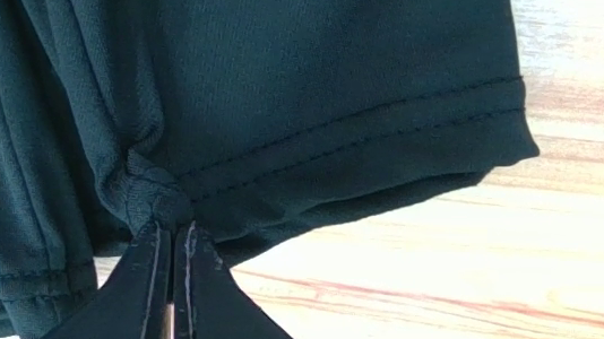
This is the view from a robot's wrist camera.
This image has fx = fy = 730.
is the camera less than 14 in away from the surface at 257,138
yes

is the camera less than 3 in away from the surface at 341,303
no

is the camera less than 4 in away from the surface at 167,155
no

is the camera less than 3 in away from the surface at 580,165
no

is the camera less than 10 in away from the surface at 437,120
yes

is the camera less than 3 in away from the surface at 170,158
no

